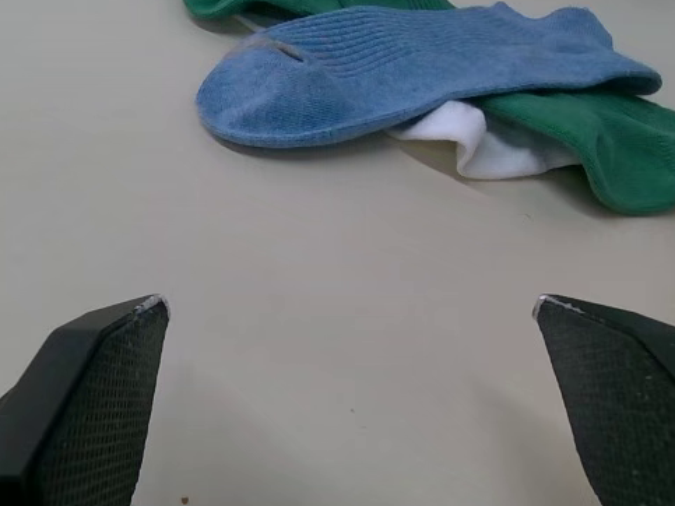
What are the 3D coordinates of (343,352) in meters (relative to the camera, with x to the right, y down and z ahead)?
(0.001, 0.026, 0.140)

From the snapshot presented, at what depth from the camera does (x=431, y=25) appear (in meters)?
0.260

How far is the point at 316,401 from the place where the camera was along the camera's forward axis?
0.129 m

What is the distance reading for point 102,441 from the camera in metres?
0.069

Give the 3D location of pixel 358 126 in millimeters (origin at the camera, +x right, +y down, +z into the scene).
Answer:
(7, -44, 192)

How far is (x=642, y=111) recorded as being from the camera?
24.1 centimetres

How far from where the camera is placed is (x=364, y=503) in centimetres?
11.6

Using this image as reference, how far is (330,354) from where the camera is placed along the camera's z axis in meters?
0.139

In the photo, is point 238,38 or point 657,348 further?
point 238,38

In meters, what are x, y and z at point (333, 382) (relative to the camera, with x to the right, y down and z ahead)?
(-0.001, 0.032, 0.134)

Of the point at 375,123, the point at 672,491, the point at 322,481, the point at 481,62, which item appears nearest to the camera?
the point at 672,491

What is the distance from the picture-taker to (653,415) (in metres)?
0.071

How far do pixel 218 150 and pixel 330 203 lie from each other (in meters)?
0.044

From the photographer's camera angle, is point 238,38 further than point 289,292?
Yes

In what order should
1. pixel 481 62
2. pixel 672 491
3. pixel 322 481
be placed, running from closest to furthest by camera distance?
pixel 672 491 → pixel 322 481 → pixel 481 62

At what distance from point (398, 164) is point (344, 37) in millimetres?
72

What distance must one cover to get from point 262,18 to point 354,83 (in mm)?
69

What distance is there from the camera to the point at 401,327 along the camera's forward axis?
5.89 inches

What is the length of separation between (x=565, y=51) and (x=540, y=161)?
0.103m

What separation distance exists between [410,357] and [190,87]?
0.451 ft

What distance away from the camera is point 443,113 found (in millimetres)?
204
